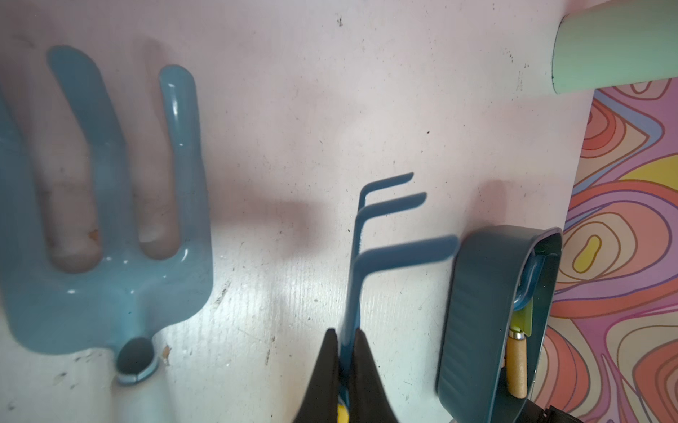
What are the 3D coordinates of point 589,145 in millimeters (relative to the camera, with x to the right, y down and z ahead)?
(617, -152, 583)

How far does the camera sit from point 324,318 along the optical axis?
178mm

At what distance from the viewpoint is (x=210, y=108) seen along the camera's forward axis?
0.113m

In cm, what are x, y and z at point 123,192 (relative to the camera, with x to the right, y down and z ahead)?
(-8.6, -0.7, 9.8)

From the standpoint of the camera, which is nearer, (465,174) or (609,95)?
(465,174)

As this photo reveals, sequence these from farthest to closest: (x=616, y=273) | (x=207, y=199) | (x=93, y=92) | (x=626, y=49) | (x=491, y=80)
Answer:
(x=616, y=273)
(x=626, y=49)
(x=491, y=80)
(x=207, y=199)
(x=93, y=92)

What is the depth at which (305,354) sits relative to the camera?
0.173 meters

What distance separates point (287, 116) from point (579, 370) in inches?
35.14

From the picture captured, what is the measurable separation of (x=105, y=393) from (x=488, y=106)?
0.361 m

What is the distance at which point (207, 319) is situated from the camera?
0.427 ft

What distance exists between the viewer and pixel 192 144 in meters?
0.107

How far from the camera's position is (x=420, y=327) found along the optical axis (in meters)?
0.261

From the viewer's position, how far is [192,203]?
0.111 meters

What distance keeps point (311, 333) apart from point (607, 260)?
759 millimetres

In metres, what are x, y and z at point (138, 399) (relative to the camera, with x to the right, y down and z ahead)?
(-0.083, 0.073, 0.103)

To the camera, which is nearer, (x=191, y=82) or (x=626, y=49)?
(x=191, y=82)

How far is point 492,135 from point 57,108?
0.345 m

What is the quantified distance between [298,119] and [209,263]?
8.5cm

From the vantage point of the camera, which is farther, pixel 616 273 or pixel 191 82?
pixel 616 273

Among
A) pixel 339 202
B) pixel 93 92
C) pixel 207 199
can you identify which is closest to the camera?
pixel 93 92

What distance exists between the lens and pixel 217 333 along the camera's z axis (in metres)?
0.135

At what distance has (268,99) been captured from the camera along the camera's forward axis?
0.127 m

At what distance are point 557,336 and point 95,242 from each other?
91.1 centimetres
